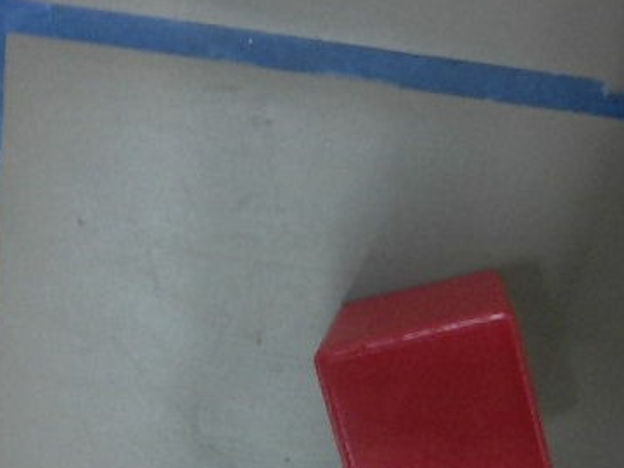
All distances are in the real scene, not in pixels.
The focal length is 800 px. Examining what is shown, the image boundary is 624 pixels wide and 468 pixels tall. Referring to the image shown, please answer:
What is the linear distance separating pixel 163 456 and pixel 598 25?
0.18 meters

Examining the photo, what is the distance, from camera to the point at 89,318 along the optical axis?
0.25 meters

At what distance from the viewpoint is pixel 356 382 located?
19.1 centimetres

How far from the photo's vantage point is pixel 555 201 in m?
0.22

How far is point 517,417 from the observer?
18.6 centimetres

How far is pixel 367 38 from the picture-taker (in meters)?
0.23

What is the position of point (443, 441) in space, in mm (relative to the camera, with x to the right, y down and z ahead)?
(32, 50, 190)

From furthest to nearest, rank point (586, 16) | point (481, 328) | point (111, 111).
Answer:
point (111, 111) > point (586, 16) > point (481, 328)

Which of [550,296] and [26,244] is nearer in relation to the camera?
[550,296]

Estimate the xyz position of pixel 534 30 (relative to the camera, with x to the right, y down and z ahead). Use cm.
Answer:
(6.1, -5.6, 21.8)

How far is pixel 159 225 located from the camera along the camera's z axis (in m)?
0.24

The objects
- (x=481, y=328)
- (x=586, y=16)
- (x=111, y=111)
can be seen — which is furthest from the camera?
(x=111, y=111)

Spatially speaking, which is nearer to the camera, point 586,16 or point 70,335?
point 586,16

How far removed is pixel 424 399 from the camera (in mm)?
189

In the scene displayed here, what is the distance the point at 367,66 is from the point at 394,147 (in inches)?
0.94

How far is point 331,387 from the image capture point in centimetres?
19.3

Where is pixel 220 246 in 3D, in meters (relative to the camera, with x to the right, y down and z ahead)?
(-0.027, 0.004, 0.242)

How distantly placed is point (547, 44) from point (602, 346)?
88 millimetres

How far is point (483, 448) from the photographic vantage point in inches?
7.45

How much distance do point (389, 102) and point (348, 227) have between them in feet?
0.12

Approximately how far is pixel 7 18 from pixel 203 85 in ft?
0.20

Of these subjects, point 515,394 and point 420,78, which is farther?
point 420,78

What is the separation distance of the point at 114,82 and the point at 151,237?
0.05 m
